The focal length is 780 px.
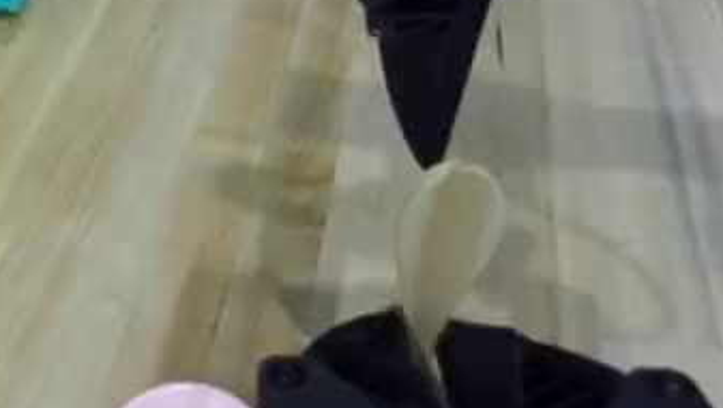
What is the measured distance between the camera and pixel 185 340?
0.388 meters

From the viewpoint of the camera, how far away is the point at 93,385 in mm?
360

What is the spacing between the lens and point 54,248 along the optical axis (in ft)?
1.341

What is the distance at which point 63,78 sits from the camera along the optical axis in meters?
0.501

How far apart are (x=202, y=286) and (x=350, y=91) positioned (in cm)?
19.5

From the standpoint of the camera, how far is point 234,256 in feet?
1.412

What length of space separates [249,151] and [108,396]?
0.617 ft

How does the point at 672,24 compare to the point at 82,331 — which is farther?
the point at 672,24

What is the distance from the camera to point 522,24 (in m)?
0.637

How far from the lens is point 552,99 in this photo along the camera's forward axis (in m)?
0.581

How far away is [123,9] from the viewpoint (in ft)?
1.835

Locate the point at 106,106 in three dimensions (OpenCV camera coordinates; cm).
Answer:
(-16.3, -6.3, 49.0)

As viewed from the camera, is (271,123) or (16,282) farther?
(271,123)

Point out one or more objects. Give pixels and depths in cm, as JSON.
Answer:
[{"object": "spoon", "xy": [443, 252], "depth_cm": 20.2}]

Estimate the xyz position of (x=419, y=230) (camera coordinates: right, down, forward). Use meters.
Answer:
(0.014, 0.007, 0.201)

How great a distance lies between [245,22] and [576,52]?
24.7 cm

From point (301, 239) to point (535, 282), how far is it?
0.135 m

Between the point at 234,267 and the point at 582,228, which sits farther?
the point at 582,228
